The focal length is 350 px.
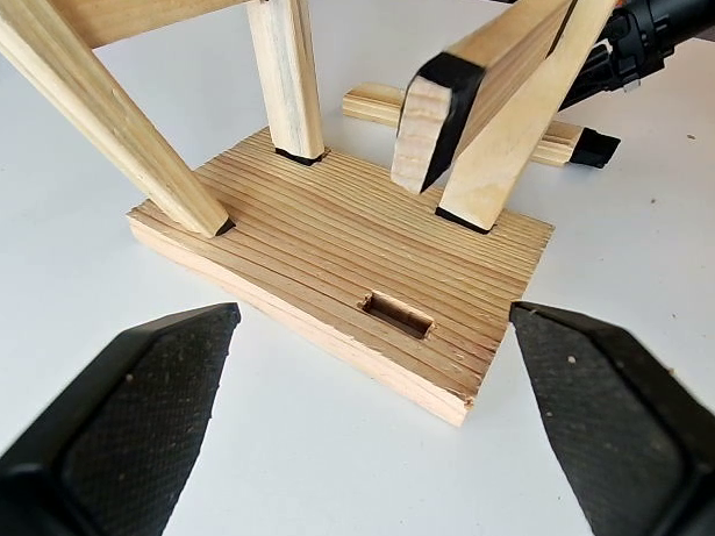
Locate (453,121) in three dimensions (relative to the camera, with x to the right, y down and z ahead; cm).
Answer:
(2.6, -3.9, 9.6)

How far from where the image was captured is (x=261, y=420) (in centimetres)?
17.1

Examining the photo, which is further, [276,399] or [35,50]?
[276,399]

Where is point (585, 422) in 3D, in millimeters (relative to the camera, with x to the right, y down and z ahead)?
(44, 30, 66)

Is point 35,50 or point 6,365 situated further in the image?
point 6,365

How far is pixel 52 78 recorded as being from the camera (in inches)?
5.08

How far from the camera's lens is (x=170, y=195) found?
0.615ft

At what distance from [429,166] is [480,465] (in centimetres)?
13.3

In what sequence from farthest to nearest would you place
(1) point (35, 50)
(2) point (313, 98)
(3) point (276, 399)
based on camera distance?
(2) point (313, 98) → (3) point (276, 399) → (1) point (35, 50)

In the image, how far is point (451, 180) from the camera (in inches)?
8.51

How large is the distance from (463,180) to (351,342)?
117 mm

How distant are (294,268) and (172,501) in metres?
0.14

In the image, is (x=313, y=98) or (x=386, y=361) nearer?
(x=386, y=361)

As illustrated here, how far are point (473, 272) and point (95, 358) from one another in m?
0.18

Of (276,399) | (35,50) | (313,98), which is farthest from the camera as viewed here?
(313,98)

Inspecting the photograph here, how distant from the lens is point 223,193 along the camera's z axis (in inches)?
9.75

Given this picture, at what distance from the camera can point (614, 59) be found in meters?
0.23

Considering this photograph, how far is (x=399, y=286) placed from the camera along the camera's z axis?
19.3cm

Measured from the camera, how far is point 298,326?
0.19 meters

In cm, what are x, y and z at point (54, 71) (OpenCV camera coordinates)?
(-10.7, -6.9, 12.8)

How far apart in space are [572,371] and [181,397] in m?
0.08

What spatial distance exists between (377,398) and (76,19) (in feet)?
0.65

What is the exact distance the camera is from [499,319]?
0.583 ft
